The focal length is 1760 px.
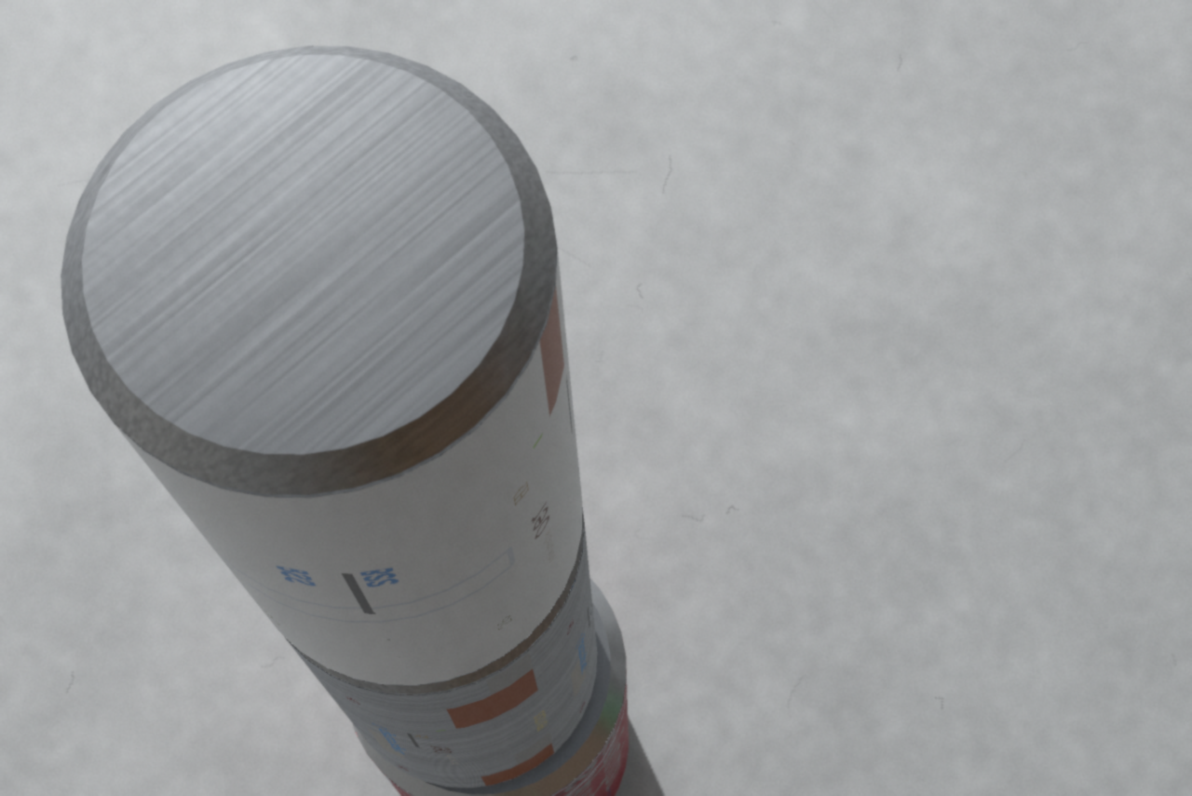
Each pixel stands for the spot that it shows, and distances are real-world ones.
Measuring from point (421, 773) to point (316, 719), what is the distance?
14.3 cm

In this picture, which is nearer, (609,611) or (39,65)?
(609,611)

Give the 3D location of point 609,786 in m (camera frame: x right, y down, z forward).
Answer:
(0.004, 0.114, 0.518)

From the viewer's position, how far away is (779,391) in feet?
1.973

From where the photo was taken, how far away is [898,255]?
24.36 inches

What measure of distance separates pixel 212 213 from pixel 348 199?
0.018 meters

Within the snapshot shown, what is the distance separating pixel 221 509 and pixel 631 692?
345 mm

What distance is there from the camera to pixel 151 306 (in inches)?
8.97

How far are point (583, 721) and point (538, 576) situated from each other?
0.508 ft

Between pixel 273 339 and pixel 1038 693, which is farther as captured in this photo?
pixel 1038 693

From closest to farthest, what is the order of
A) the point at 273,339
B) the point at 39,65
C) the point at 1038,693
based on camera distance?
the point at 273,339 < the point at 1038,693 < the point at 39,65

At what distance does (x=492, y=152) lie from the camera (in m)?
0.235

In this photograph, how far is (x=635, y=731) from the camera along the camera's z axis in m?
0.561

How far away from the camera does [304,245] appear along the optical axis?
0.756 feet

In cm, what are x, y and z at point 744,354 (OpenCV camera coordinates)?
(5.1, -1.5, 60.7)

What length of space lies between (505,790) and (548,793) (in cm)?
1.1

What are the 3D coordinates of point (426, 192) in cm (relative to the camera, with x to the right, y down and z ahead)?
(-2.2, -2.7, 23.3)

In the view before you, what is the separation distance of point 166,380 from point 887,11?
0.482 metres

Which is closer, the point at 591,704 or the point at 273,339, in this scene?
the point at 273,339

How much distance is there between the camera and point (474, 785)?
43.9 centimetres

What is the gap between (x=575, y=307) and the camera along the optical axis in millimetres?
615

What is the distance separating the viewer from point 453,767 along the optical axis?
1.357ft

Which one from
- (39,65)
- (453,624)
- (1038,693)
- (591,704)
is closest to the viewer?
(453,624)
